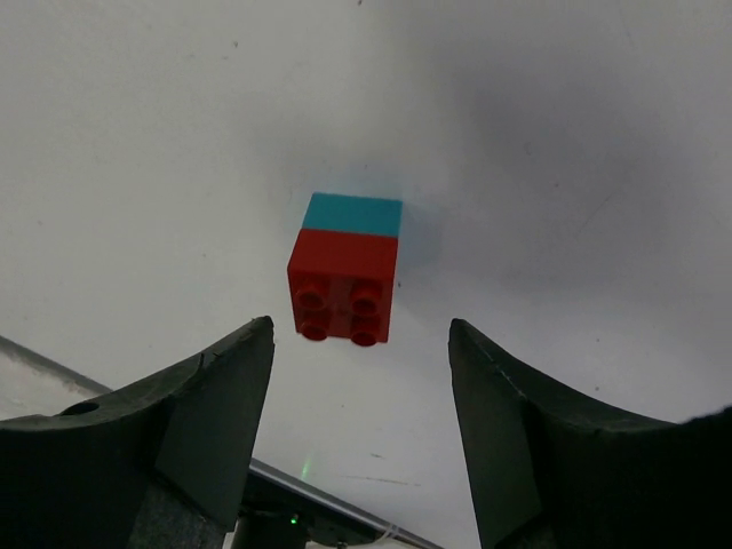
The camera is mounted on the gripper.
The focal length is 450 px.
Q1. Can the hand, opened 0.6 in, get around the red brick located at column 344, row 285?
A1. No.

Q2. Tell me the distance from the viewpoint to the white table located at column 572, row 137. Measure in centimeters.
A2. 13.0 cm from the camera.

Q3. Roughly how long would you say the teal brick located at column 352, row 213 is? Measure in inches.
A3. Best guess, 1.2 in.

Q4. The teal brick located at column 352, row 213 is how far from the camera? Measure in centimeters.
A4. The depth is 15.0 cm.

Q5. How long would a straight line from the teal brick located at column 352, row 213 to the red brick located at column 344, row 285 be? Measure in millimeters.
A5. approx 28 mm

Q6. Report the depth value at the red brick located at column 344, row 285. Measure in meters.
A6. Estimated at 0.136 m.

